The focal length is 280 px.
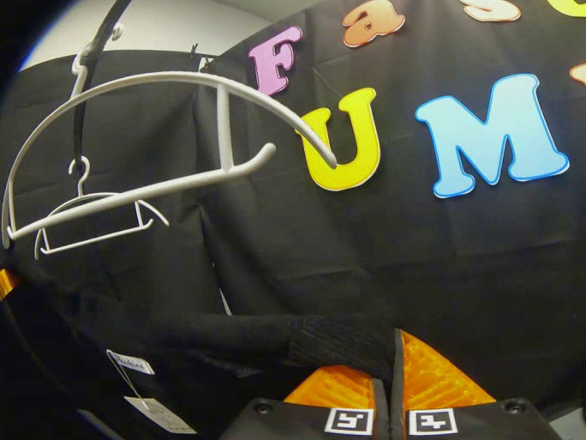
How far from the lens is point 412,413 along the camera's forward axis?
0.058m

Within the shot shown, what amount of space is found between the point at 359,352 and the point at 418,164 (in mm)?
633

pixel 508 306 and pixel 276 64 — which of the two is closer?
pixel 508 306

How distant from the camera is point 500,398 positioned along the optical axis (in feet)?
1.531

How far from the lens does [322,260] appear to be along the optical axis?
2.605 ft

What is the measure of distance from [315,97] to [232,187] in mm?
454

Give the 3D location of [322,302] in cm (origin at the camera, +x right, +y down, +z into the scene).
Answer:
(7.7, 27.8, 79.1)

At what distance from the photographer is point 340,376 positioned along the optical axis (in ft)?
0.305

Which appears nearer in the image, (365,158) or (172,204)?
(365,158)

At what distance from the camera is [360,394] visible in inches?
3.11

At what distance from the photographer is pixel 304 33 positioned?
2.865 ft

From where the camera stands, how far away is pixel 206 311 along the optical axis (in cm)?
97.9

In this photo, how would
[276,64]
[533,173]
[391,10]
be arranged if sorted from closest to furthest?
[533,173] < [391,10] < [276,64]

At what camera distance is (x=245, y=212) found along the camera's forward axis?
0.958 m

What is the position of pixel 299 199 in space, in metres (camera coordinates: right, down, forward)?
(0.019, -0.071, 0.847)

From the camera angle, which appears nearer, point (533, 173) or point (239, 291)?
point (533, 173)

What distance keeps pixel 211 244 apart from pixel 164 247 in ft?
0.650

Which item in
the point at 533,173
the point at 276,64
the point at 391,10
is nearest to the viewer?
the point at 533,173

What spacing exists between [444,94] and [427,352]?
2.372 ft

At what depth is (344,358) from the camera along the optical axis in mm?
104

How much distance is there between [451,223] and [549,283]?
11.92 inches

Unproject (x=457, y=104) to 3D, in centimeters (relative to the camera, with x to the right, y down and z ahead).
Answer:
(39.0, -34.2, 54.6)

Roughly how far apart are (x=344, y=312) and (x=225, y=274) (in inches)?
19.24
